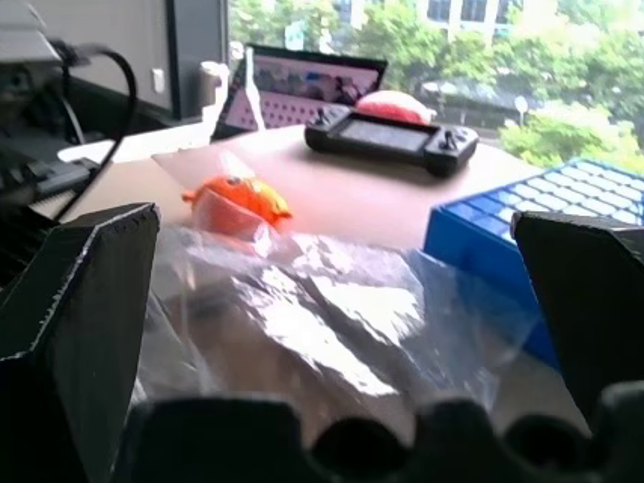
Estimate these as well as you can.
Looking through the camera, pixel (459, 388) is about 319 millimetres away.
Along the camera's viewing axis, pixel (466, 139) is 720 millimetres out.
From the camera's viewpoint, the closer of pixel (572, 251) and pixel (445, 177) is pixel (572, 251).
